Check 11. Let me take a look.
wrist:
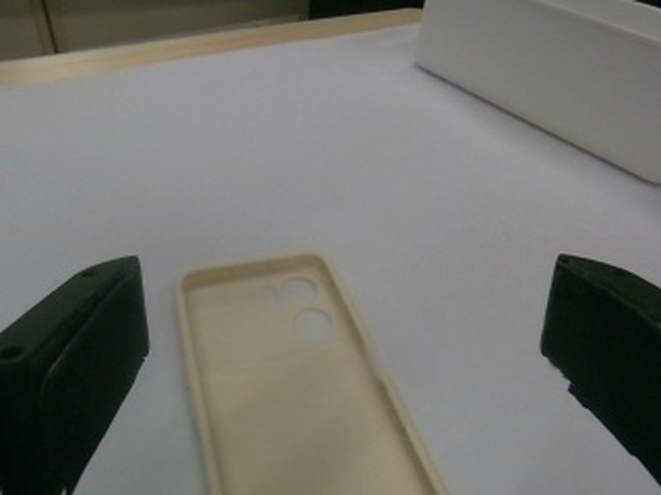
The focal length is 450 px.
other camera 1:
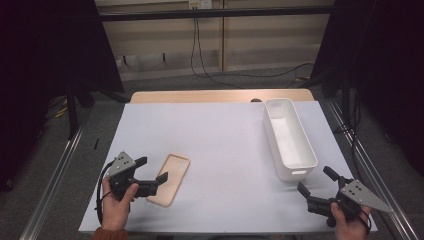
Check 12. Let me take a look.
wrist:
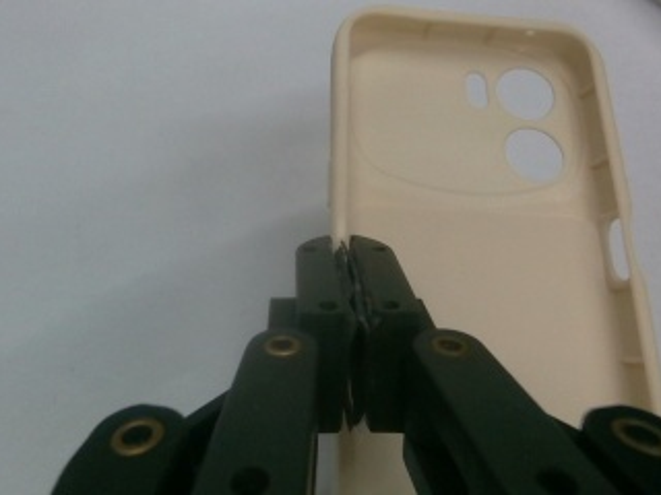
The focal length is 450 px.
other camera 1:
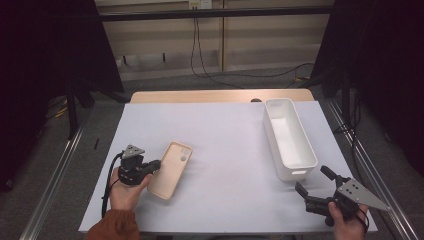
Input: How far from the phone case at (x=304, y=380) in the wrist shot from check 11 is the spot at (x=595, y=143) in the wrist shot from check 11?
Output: 32.7 cm
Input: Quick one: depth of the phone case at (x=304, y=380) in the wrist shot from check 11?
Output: 19.7 cm
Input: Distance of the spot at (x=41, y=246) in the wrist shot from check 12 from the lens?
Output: 15.1 cm
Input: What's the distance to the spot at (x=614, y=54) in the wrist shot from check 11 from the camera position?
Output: 34.4 cm
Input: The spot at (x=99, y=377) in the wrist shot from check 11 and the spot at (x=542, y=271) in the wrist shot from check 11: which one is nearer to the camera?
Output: the spot at (x=99, y=377) in the wrist shot from check 11
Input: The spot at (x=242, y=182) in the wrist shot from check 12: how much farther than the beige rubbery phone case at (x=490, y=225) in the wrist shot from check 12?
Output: 6.8 cm
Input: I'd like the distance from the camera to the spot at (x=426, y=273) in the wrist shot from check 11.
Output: 25.8 cm
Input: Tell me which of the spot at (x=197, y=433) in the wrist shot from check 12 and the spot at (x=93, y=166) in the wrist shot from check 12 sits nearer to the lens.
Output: the spot at (x=197, y=433) in the wrist shot from check 12
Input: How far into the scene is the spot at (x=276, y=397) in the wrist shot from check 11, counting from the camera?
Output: 18.8 cm
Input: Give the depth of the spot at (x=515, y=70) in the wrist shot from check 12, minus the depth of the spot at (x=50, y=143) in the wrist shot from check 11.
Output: -15.4 cm
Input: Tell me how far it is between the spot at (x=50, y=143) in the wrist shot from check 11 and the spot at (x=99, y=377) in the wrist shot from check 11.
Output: 27.7 cm
